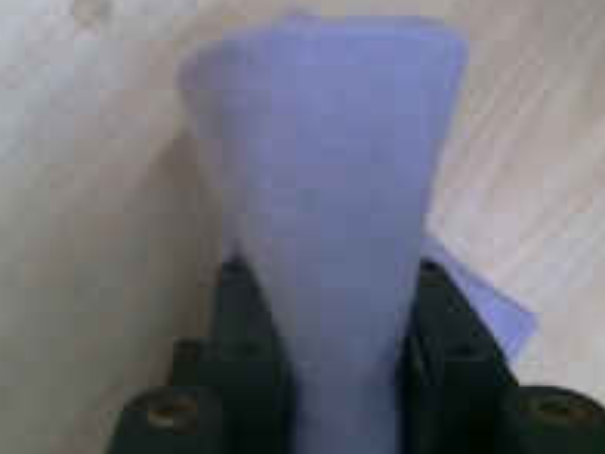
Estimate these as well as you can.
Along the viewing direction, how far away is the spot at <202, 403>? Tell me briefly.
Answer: I'd estimate 6.9 cm.
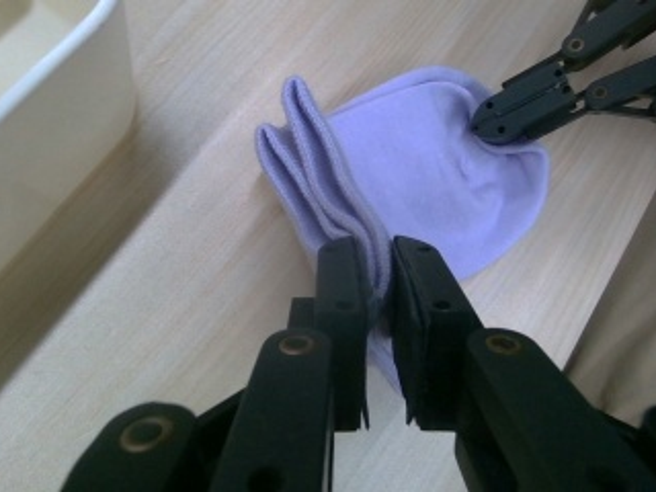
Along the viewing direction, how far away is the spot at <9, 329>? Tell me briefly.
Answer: I'd estimate 14.7 cm.
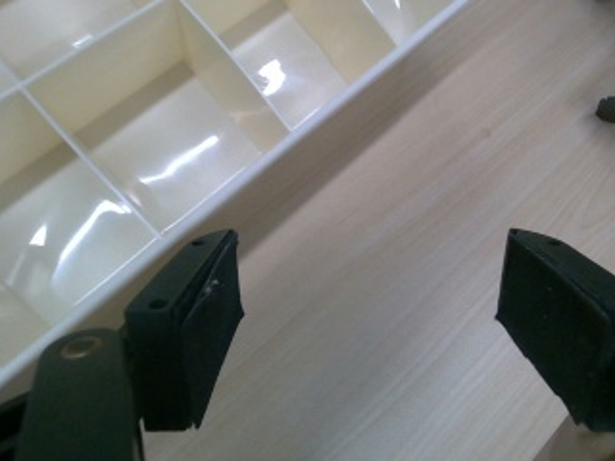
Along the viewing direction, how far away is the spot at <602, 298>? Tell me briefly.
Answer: I'd estimate 6.6 cm.
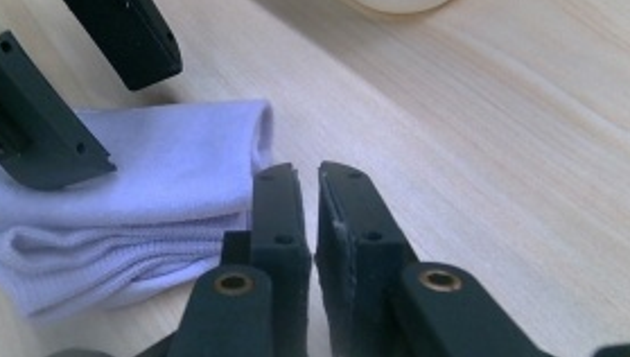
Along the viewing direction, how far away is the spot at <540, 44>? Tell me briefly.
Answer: I'd estimate 17.4 cm.
